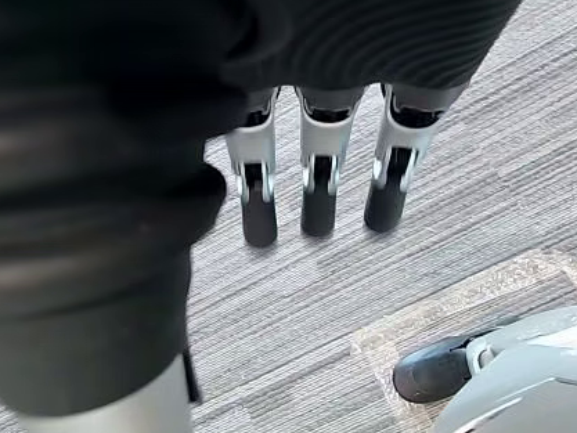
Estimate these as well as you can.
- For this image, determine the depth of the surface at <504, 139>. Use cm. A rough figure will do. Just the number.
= 59
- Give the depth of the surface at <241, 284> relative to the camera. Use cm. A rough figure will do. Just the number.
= 65
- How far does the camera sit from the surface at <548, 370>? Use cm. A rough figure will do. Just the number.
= 20
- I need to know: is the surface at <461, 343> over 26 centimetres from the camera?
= yes
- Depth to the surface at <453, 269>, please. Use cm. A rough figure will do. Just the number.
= 57
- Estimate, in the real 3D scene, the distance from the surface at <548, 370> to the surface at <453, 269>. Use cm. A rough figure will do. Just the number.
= 38
